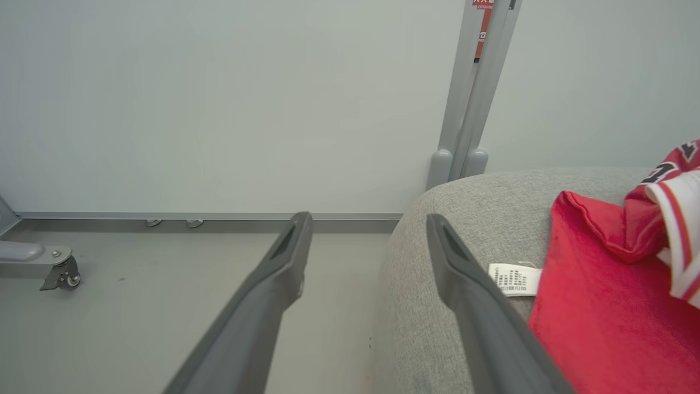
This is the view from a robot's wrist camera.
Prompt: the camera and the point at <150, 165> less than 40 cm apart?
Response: No

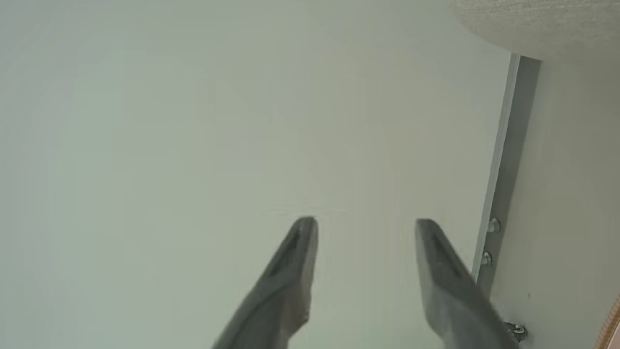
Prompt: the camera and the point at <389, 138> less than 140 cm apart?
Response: Yes

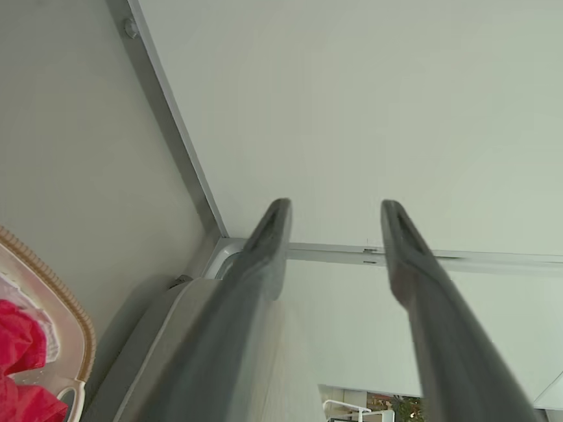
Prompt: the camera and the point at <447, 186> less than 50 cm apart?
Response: No

